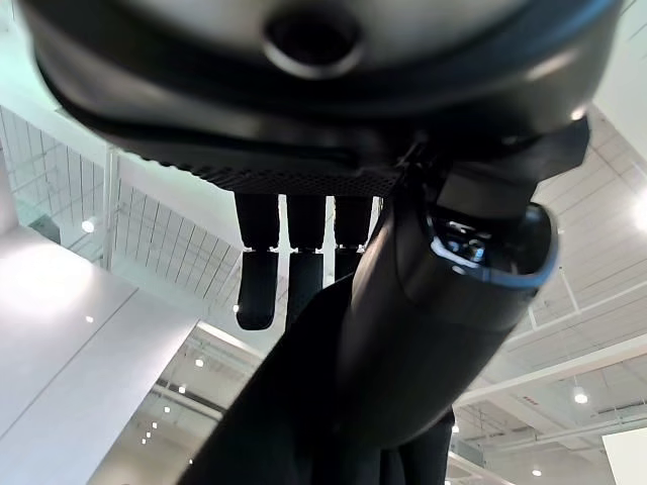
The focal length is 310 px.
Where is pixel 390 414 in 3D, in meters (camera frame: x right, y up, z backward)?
(0.012, -0.038, -0.072)

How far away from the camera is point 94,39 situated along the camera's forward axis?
0.145 feet

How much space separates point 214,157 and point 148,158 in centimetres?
1.5

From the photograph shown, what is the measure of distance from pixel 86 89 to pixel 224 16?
2.8cm

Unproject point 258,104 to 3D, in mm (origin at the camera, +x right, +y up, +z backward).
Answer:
(-14, 26, -52)

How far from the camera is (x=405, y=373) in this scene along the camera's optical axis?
67 millimetres

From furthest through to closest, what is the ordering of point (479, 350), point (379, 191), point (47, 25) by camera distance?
point (379, 191), point (479, 350), point (47, 25)

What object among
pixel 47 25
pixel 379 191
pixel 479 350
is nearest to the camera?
pixel 47 25

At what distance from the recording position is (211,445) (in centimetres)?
6.9

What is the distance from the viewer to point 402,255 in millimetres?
61

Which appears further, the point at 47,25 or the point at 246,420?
the point at 246,420

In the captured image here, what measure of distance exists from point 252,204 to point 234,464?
0.098m

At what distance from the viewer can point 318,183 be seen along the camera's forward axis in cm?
9.8

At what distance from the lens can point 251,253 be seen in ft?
0.492

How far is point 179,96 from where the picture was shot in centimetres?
5.1

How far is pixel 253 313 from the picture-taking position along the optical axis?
0.487 feet

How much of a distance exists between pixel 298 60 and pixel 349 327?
0.056 metres

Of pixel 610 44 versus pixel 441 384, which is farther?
pixel 441 384

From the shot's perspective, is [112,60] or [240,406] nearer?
[112,60]

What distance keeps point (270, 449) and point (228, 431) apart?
1.0cm

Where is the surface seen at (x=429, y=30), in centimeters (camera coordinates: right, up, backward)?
(1.3, 3.2, -4.4)

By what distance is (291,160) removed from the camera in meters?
0.065

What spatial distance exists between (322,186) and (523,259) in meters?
0.062
